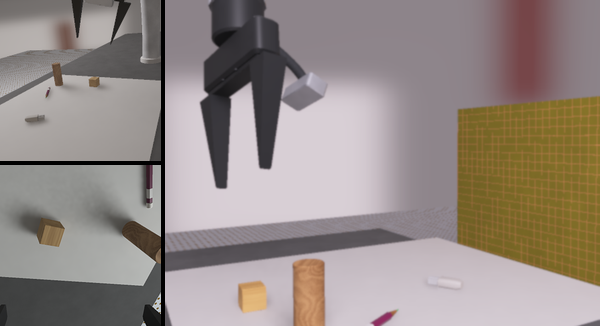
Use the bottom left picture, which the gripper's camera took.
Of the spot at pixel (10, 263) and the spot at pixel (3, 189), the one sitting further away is the spot at pixel (10, 263).
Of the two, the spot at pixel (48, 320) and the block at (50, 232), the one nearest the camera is the block at (50, 232).
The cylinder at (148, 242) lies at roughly 26.4 cm from the camera.
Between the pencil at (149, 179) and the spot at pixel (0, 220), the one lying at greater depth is the pencil at (149, 179).
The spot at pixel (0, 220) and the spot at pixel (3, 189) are 3.9 cm apart.
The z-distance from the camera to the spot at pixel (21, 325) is 33.9 cm.
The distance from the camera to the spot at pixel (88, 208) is 27.9 cm.
